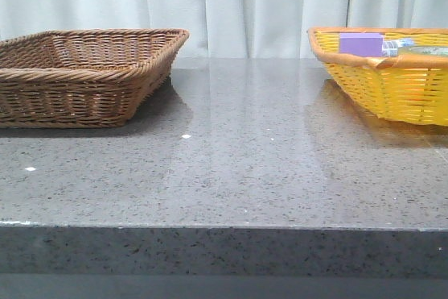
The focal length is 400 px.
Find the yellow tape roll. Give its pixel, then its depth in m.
(429, 51), 0.573 m
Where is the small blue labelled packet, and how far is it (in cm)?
(389, 48), 64.0 cm
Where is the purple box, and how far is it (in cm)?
(363, 43), 56.8 cm
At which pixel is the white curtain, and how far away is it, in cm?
(224, 17), 79.7 cm
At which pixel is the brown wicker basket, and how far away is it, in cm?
(55, 77), 35.9 cm
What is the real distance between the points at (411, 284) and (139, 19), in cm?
74.5
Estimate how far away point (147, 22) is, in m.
0.816
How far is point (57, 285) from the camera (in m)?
0.294
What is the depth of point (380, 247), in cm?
25.4
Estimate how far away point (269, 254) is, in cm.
25.8
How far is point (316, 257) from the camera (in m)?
0.257
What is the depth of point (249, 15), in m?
0.837
